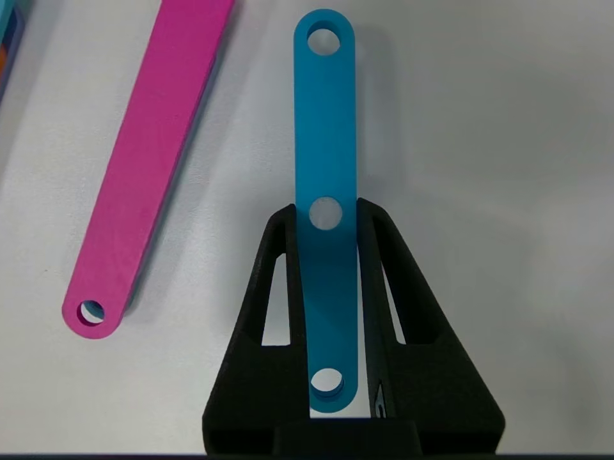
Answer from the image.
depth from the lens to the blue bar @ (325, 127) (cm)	12.7
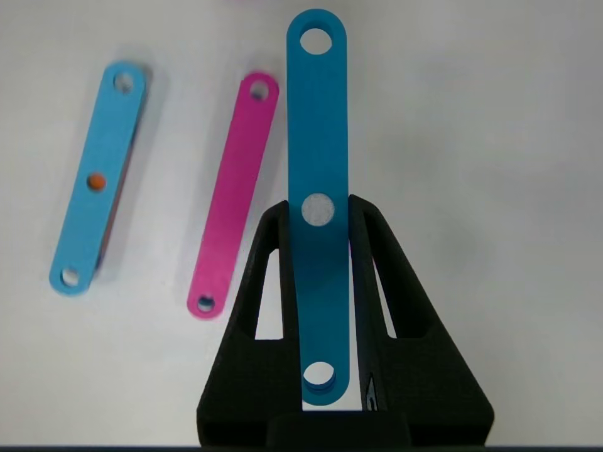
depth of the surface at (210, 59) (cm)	20.8
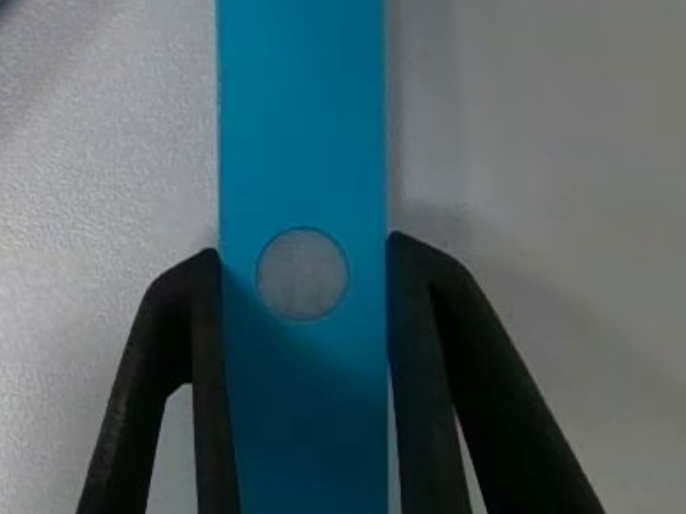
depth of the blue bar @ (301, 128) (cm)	12.7
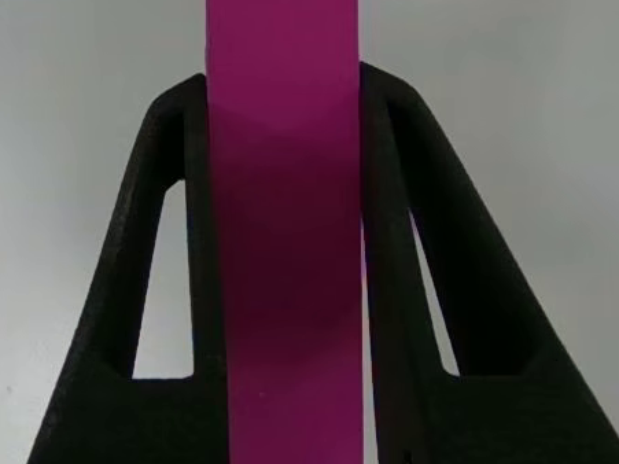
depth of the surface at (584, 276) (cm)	23.3
